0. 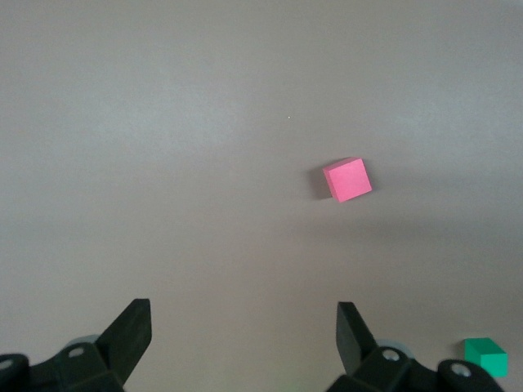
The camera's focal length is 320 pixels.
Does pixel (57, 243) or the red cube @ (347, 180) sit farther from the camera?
pixel (57, 243)
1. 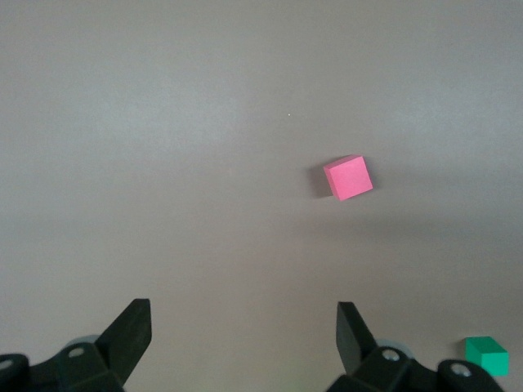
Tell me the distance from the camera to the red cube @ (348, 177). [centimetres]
53.2 cm
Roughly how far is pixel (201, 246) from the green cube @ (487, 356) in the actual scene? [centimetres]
58.3 cm
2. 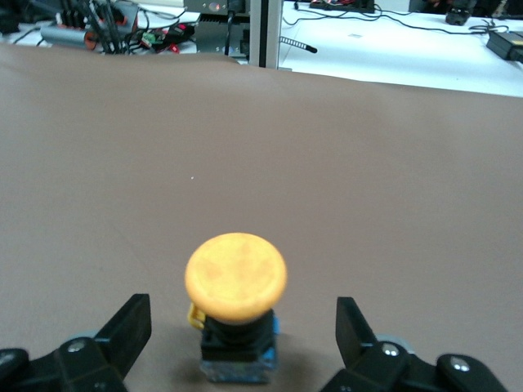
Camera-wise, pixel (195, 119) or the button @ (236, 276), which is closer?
the button @ (236, 276)
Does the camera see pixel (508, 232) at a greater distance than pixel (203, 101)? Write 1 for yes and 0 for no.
0
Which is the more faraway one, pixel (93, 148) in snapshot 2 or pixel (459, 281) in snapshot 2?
pixel (93, 148) in snapshot 2
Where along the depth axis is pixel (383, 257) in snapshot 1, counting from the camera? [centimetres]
61.6 cm
